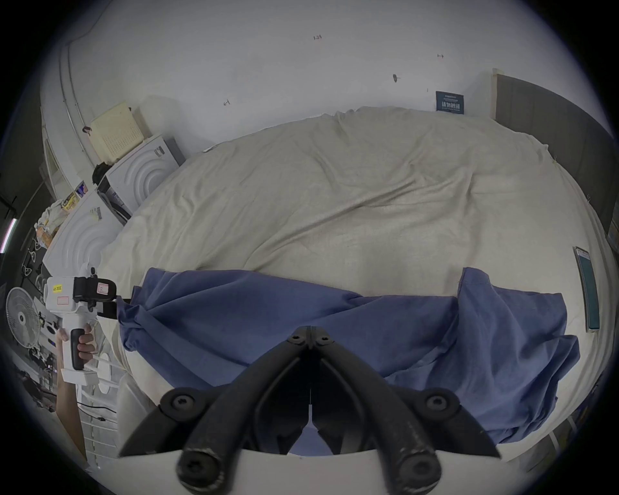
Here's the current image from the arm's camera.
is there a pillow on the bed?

no, no pillow

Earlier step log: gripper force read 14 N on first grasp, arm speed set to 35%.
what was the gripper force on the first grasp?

The gripper force on the first grasp was 14 N.

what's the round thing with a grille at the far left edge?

a fan

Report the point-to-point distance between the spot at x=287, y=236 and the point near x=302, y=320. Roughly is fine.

The estimated distance from the point near x=302, y=320 to the spot at x=287, y=236 is 123 mm.

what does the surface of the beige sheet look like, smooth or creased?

creased, with wrinkles

